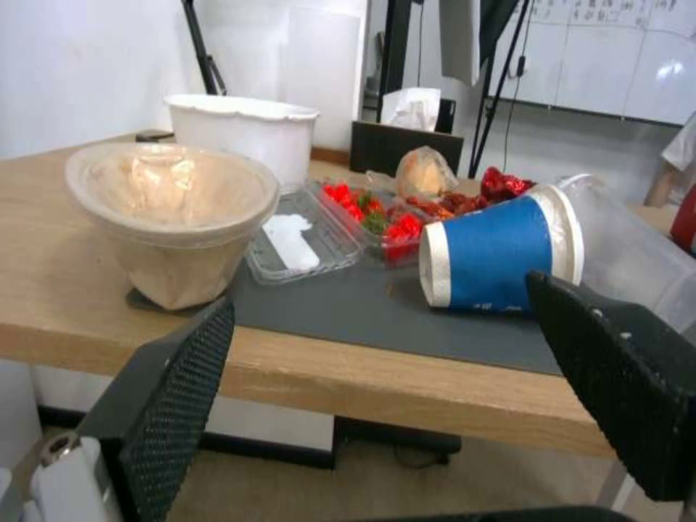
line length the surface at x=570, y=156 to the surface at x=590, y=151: 0.5 ft.
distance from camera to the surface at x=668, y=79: 7.6 ft.
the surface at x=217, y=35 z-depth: 2.4 ft.
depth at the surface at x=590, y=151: 9.0 ft.
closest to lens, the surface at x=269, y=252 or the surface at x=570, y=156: The surface at x=269, y=252.
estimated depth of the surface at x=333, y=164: 2.5 ft.
